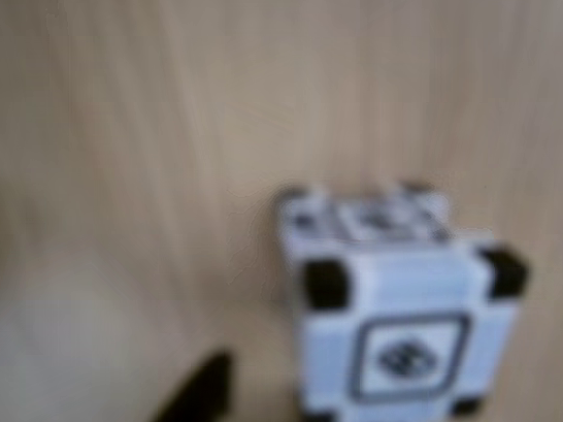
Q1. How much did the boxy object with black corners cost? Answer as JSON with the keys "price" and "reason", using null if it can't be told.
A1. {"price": null, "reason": "The photo shows no price, so the cost can't be told from it."}

Q2. Could you estimate how far the spot at pixel (537, 83) is from the camera, in inches?
A2. 3.4 inches.

Q3. Need depth of the spot at pixel (255, 159) from the camera. I need it in inches.
A3. 4.2 inches.

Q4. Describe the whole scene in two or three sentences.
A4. A blurry close view shows a pale, boxy object with black corners and dark square-framed symbols on its faces. It is in front of a light brown surface with a wood-like grain. A dark pointed shape, probably part of the gripper, pokes in at the bottom edge.

Q5. Camera distance of the spot at pixel (158, 61), in inches?
A5. 3.8 inches.

Q6. Find the depth of the desk @ (116, 125). I need it in inches.
A6. 4.2 inches.

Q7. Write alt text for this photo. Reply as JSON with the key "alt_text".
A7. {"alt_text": "Blurry view of a pale block with black corners and a framed dark symbol, against a light wood-grain surface"}

